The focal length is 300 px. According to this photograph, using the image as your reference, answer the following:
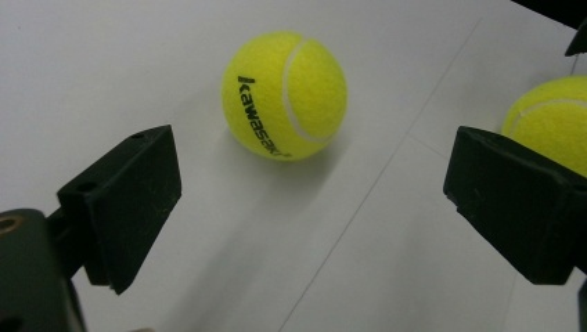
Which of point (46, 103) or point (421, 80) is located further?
point (421, 80)

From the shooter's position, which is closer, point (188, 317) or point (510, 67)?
point (188, 317)

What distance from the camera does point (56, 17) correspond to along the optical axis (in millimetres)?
208

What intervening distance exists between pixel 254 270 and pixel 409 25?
0.252 meters

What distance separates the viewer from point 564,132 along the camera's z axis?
0.525ft

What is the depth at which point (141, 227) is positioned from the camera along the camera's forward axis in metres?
0.075

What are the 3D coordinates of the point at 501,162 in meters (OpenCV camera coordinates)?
(0.052, -0.001, 0.074)

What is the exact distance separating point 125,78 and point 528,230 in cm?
21.5

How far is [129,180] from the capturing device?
70 millimetres

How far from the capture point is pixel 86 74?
0.188 metres

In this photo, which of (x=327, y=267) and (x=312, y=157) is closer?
(x=327, y=267)

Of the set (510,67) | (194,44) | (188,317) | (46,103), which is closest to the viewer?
(188,317)

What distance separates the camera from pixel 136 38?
21.0 centimetres

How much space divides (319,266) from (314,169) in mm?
56

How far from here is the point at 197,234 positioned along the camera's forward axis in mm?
150

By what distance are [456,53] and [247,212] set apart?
0.764ft

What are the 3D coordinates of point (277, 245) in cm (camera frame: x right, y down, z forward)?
(-0.7, 4.1, 15.4)

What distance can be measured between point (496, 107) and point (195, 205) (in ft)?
0.775

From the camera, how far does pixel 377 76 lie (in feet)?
0.759

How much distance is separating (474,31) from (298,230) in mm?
266

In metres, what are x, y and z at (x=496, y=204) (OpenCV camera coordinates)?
(0.052, 0.010, 0.076)

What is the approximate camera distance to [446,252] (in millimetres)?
167

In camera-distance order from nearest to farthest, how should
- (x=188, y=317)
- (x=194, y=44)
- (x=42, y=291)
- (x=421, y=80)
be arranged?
(x=42, y=291) < (x=188, y=317) < (x=194, y=44) < (x=421, y=80)
